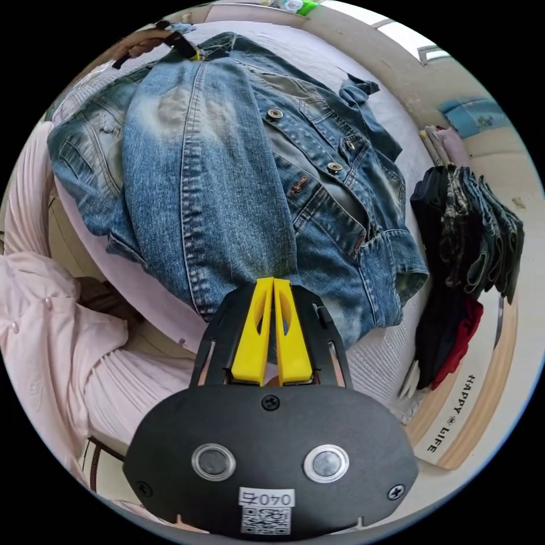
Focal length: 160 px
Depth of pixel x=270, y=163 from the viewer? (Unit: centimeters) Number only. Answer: 13.8
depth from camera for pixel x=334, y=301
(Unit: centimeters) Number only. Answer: 18.6
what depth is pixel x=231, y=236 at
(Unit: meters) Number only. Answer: 0.132
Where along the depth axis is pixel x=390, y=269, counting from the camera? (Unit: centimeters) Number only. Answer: 22.5
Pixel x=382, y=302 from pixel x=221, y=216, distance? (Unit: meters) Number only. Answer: 0.253
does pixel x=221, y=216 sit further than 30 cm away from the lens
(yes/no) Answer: No
